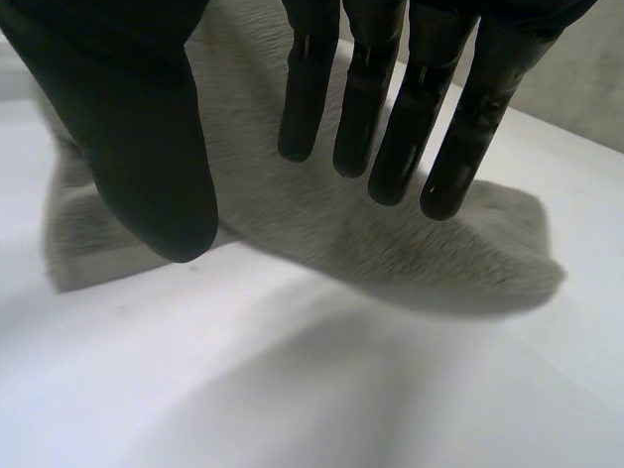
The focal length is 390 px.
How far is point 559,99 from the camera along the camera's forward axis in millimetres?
645

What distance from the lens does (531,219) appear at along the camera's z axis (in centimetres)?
37.8

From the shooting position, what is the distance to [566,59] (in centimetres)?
62.0

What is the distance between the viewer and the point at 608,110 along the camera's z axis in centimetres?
60.1

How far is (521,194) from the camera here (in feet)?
1.35

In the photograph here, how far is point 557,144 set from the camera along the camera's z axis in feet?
1.89

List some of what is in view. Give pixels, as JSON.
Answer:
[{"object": "towel", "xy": [325, 223]}, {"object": "bench", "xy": [295, 393]}]
